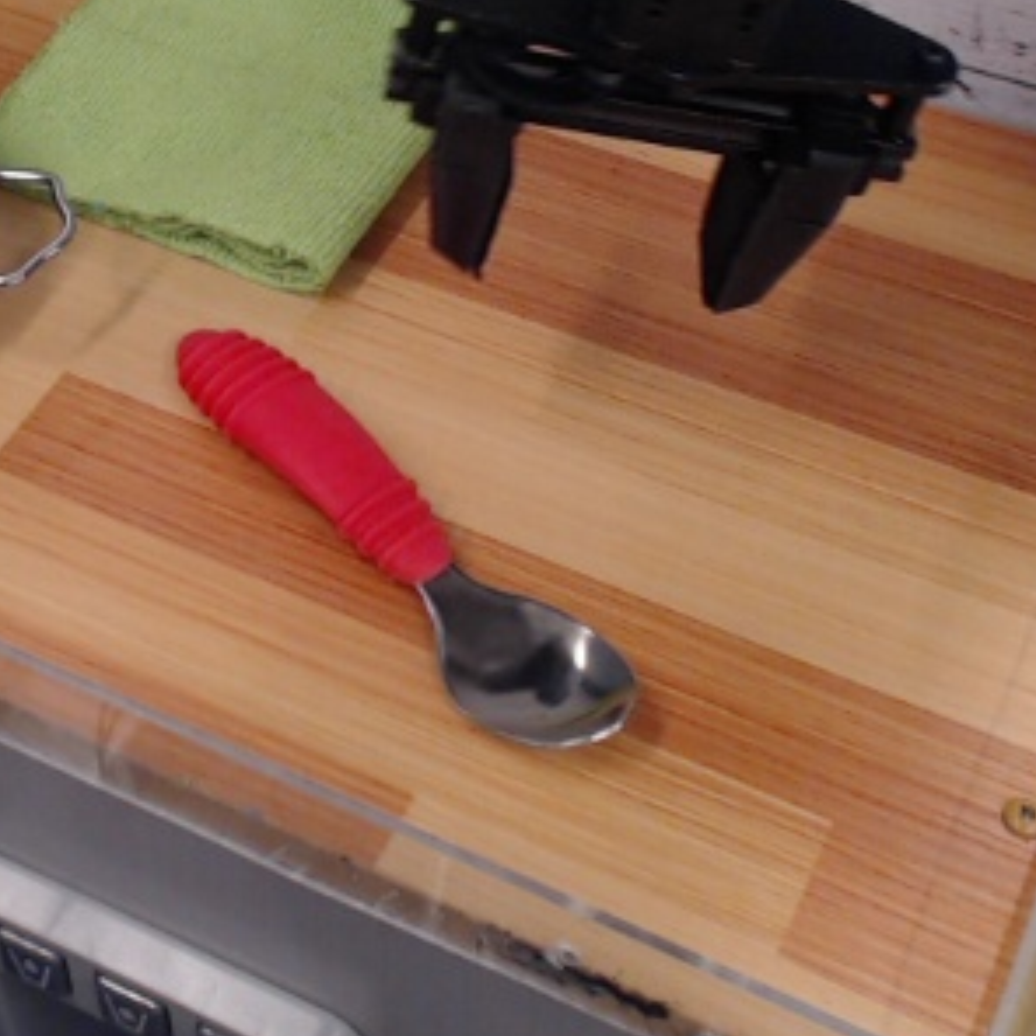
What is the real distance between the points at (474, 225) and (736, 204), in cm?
5.5
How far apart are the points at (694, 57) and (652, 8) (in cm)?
1.4
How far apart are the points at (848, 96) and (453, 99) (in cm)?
7.4
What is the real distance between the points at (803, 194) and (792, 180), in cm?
0.5
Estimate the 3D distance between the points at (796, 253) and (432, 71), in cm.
8.1
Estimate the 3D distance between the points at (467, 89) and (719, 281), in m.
0.08
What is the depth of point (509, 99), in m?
0.39
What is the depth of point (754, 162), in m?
0.42
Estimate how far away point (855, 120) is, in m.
0.40
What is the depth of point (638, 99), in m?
0.40
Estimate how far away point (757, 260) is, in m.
0.42
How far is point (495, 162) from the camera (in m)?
0.40
